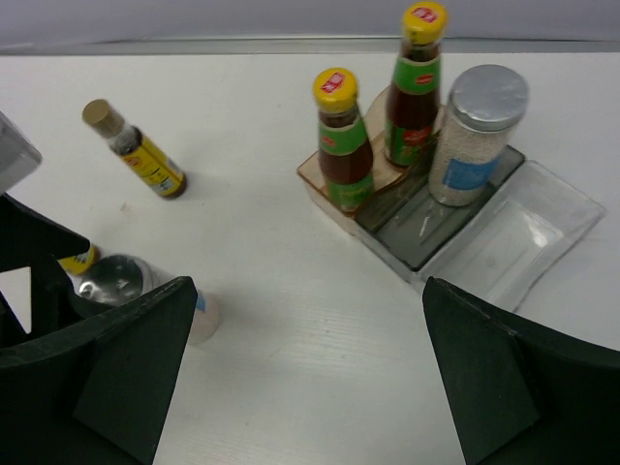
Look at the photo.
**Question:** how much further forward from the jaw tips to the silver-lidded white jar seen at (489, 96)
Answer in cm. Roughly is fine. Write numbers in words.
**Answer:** nineteen centimetres

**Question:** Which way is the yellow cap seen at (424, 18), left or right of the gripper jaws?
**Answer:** right

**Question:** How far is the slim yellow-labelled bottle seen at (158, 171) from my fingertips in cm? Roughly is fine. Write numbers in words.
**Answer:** thirty-four centimetres

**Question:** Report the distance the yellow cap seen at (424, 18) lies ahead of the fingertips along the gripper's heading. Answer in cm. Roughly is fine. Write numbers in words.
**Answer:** twenty-one centimetres

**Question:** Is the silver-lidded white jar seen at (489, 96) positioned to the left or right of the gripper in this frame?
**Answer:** right

